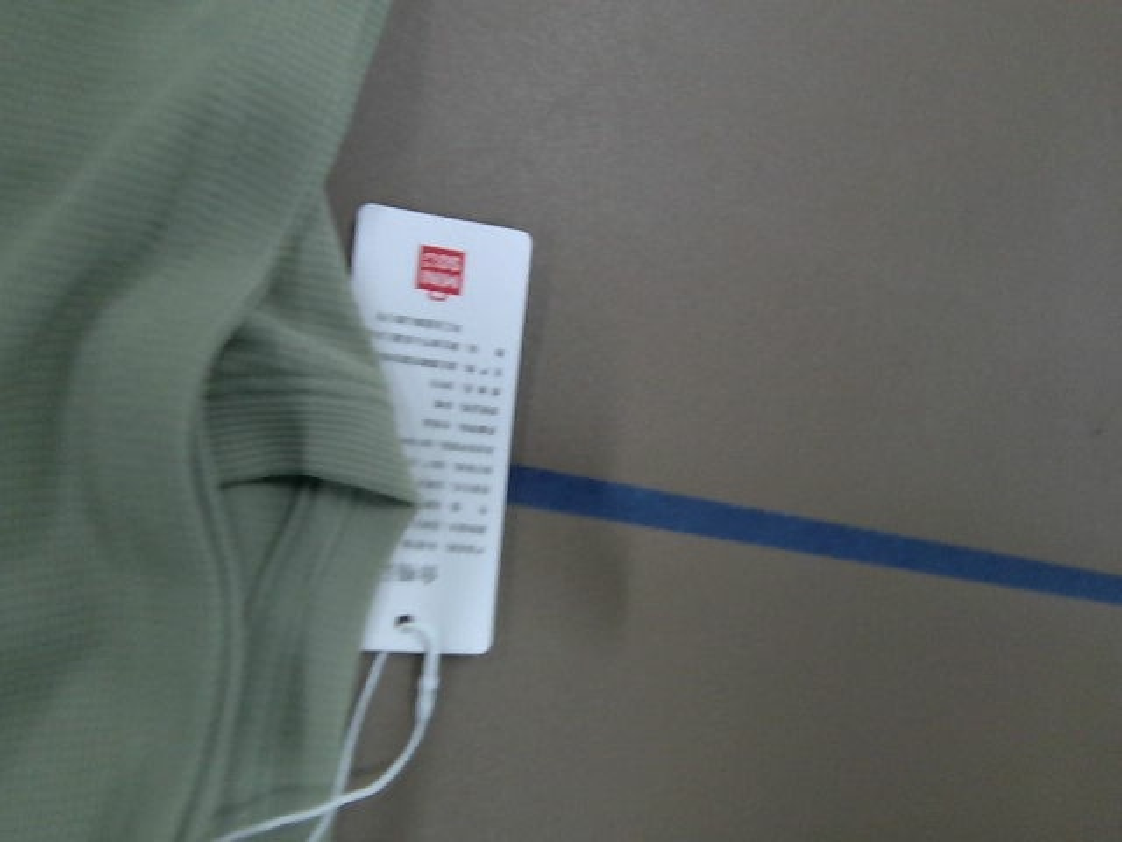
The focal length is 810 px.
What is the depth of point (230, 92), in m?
0.18
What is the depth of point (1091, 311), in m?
0.28
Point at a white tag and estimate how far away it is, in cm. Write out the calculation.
Location: (442, 281)
Edge pixels: (405, 650), (445, 219)
Apparent size = √((445 - 405)² + (650 - 219)²) = 433 px
True size ≈ 10.0 cm
Depth = focal length · true size / apparent size = 810 · 10.0 / 433 = 18.7 cm
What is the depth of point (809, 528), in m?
0.23
